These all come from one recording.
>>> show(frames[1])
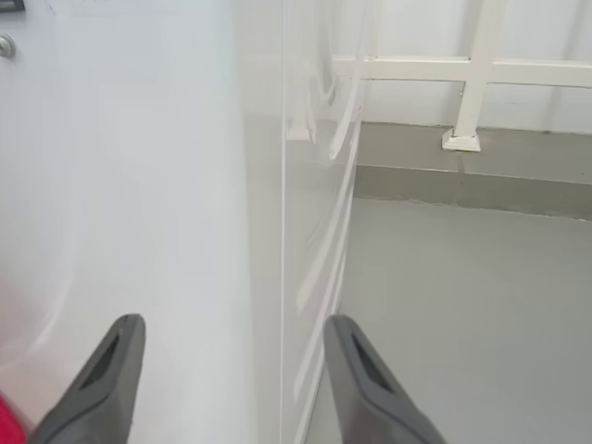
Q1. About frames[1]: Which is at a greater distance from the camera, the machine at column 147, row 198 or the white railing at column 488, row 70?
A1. white railing

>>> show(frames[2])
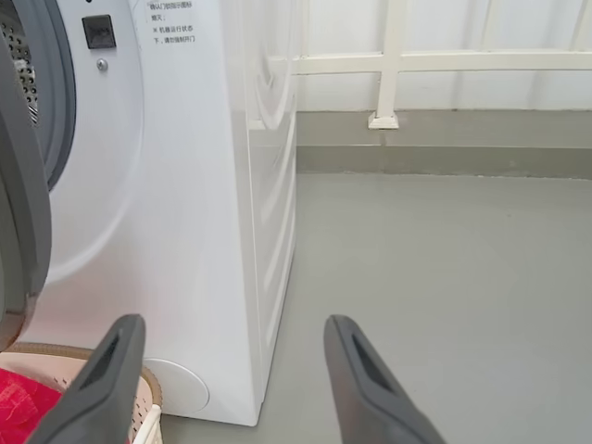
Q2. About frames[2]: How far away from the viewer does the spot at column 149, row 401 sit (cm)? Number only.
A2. 44.3

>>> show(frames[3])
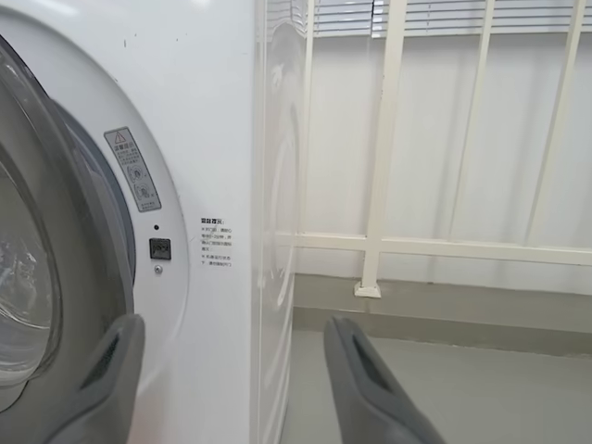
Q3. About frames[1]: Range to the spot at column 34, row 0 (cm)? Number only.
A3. 15.1

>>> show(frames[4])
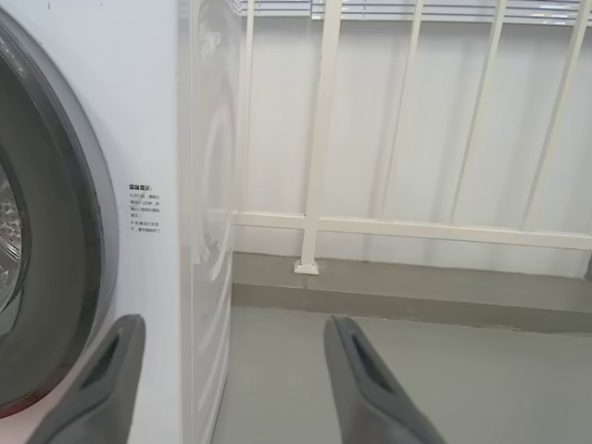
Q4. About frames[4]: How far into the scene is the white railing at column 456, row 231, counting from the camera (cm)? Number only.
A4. 136.7

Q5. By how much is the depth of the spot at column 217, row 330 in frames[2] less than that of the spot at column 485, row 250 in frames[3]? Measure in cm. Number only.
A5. 85.2

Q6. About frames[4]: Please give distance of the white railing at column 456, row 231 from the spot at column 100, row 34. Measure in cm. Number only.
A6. 116.9

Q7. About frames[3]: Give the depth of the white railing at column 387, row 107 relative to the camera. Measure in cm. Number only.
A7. 118.7

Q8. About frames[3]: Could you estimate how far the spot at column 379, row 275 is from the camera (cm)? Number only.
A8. 147.2

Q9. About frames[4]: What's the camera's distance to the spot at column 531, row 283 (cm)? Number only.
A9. 144.8

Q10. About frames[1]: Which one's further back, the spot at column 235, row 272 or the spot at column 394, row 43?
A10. spot at column 394, row 43

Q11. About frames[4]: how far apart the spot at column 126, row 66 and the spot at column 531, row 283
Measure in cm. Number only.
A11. 137.7

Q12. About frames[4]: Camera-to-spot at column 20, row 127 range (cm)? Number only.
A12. 36.8

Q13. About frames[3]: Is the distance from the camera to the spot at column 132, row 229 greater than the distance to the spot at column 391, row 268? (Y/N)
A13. N

